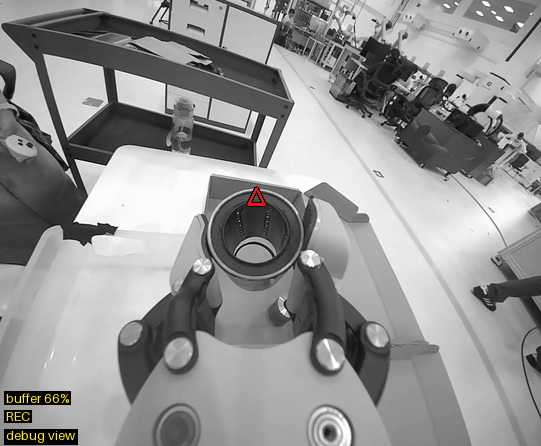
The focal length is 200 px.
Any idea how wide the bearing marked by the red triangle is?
The physical width of the bearing marked by the red triangle comes out to 2.0 inches.
